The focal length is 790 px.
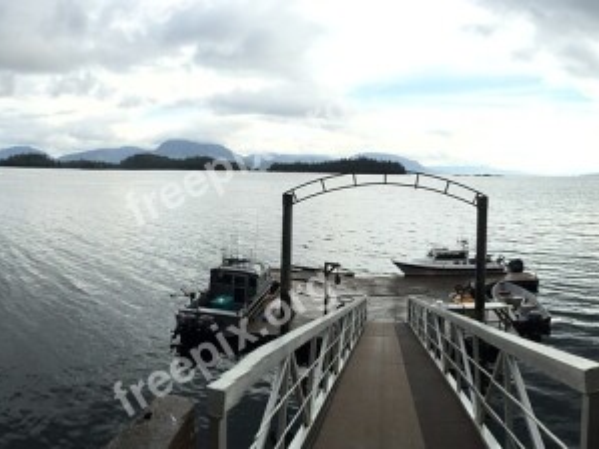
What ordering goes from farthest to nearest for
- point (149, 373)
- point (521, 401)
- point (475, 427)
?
point (149, 373)
point (475, 427)
point (521, 401)

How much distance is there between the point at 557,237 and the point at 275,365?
70.1 meters

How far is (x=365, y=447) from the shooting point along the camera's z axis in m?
6.95

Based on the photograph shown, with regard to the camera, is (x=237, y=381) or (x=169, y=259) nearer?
(x=237, y=381)

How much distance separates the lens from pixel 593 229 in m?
80.7

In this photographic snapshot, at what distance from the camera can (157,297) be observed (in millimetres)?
36843

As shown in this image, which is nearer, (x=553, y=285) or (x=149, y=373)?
(x=149, y=373)

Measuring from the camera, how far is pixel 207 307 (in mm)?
27303

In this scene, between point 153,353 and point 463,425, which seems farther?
point 153,353

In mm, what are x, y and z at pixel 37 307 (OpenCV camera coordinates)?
(-11059, 3486, 32827)

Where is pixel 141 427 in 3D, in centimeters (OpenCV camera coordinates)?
(-79, 100, 387)

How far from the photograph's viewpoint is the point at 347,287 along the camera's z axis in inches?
1389

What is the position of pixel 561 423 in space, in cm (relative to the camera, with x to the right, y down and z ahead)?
(628, 478, 1907)

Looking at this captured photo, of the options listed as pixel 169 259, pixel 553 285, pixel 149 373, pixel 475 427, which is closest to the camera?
pixel 475 427

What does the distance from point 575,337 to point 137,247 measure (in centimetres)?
3607

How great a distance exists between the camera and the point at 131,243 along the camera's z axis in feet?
197

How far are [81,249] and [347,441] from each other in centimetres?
5035

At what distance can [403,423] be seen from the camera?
786 cm

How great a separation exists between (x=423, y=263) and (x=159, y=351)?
18.9 m

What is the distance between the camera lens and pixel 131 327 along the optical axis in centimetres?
2994

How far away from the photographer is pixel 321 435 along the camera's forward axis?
7.30 metres

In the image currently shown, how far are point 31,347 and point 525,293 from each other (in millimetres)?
18412

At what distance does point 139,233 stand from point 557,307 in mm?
42525
